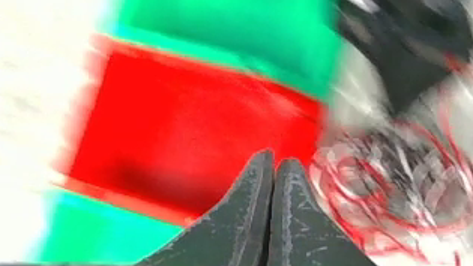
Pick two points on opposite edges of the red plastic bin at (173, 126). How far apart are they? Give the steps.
Real size ≈ 12.0 cm
Edges: (169, 221), (219, 67)
Apparent size = √((219 − 169)² + (221 − 67)²) = 162 px
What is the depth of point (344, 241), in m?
0.090
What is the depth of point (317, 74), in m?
0.471
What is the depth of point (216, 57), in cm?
44.9
